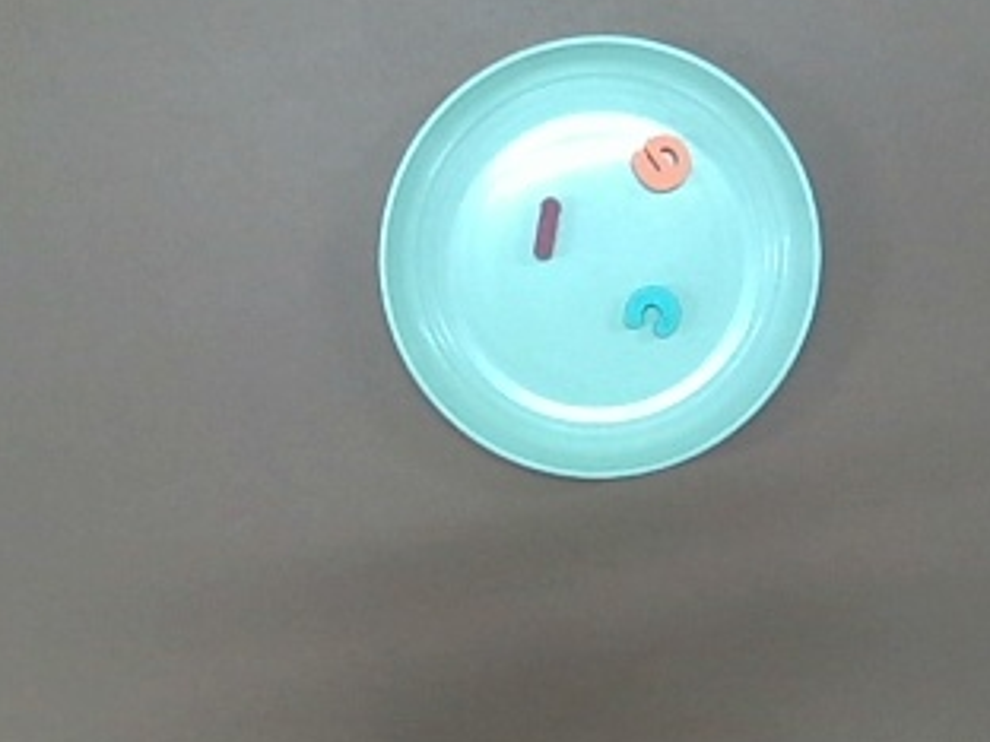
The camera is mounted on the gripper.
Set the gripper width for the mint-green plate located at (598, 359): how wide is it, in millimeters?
196 mm
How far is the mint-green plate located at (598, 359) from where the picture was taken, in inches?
22.6 in
